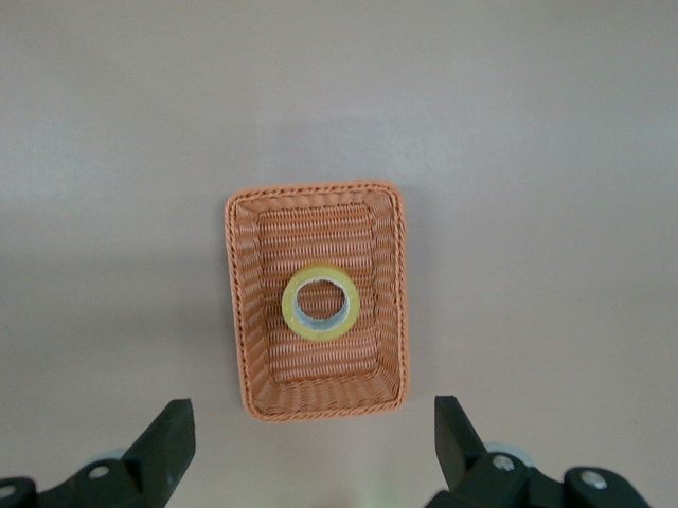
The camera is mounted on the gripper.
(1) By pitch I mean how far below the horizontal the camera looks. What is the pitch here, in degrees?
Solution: 82
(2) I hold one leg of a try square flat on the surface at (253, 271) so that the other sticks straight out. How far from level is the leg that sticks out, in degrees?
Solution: 24
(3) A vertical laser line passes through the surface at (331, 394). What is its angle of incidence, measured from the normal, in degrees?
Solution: 67
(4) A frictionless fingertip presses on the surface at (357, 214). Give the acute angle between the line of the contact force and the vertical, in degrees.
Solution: 5
